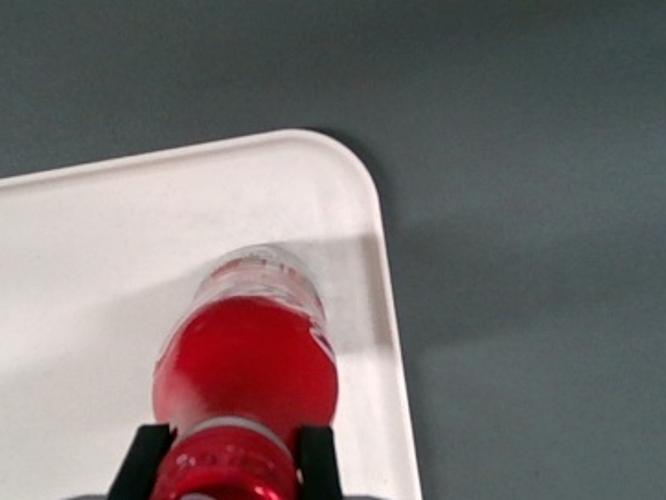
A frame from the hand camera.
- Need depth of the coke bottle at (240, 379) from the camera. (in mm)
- About 158 millimeters
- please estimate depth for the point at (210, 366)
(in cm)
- About 16.4 centimeters
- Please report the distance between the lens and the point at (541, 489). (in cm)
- About 32.9 centimeters
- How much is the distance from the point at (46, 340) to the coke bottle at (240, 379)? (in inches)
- About 6.8 inches
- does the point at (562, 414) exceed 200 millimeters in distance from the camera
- Yes
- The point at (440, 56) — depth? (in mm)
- About 284 millimeters
